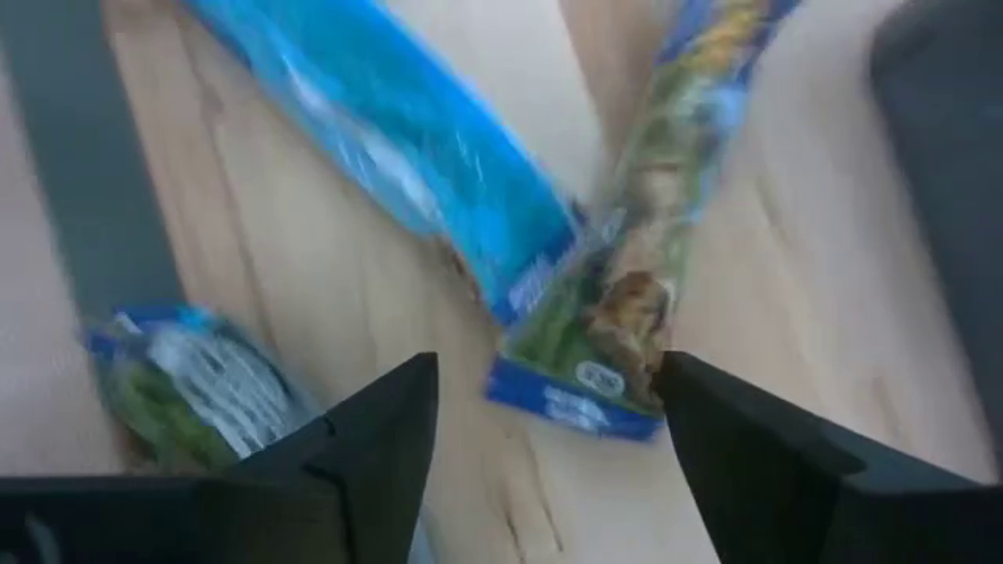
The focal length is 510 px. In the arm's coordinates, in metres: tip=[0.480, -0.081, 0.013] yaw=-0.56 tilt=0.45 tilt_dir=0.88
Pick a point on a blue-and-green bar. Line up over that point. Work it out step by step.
Blue-and-green bar: at (618, 306)
Where the gripper would land: (553, 372)
Offset right in the picture ~ 0.013 m
Offset up in the picture ~ 0.014 m
Picture right, in the arm's axes = (cos(yaw), sin(yaw)) = (cos(-0.56), sin(-0.56)) = (0.847, -0.531)
Picture up, in the arm's axes = (-sin(yaw), cos(yaw)) = (0.531, 0.847)
Move = offset right * picture right + offset up * picture up = 0.013 * (0.847, -0.531) + 0.014 * (0.531, 0.847) = (0.018, 0.005) m
Goal = tip + move = (0.480, -0.081) + (0.018, 0.005) = (0.498, -0.076) m
Length of the move = sqrt(0.018**2 + 0.005**2) = 0.019 m
Lined up before moving (within 0.02 m)? 0.019 < 0.02, so yes
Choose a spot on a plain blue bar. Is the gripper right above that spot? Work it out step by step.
Plain blue bar: at (392, 133)
Where the gripper would land: (553, 372)
Offset right in the picture ~ -0.036 m
Offset up in the picture ~ 0.052 m
Picture right, in the arm's axes = (cos(yaw), sin(yaw)) = (cos(-0.56), sin(-0.56)) = (0.847, -0.531)
Picture up, in the arm's axes = (-sin(yaw), cos(yaw)) = (0.531, 0.847)
Move = offset right * picture right + offset up * picture up = -0.036 * (0.847, -0.531) + 0.052 * (0.531, 0.847) = (-0.003, 0.063) m
Goal = tip + move = (0.480, -0.081) + (-0.003, 0.063) = (0.477, -0.018) m
Length of the move = sqrt((-0.003)**2 + 0.063**2) = 0.063 m
Lined up (within 0.02 m)? 0.063 >= 0.02, so no
